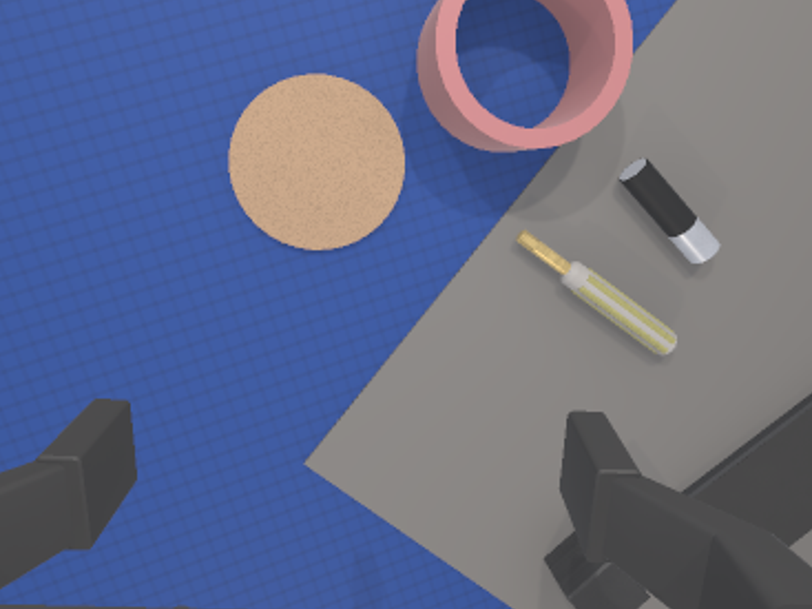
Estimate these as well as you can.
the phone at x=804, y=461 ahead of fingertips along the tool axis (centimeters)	18.7
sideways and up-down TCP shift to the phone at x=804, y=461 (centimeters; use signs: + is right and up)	+25.6, -14.1
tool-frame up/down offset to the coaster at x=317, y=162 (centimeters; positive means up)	+4.3
